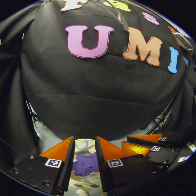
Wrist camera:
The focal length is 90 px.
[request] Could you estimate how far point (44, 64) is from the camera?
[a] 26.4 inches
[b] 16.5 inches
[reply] b
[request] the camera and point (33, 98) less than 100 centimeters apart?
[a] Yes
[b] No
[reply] a
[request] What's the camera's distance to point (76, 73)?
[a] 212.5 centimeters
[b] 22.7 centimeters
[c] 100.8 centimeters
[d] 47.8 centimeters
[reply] d
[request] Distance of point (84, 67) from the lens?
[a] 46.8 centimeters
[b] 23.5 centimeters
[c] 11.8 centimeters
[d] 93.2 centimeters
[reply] a
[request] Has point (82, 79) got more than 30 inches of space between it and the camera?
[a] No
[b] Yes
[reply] a
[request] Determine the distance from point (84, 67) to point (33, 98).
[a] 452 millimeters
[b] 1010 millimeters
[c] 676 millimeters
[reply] a
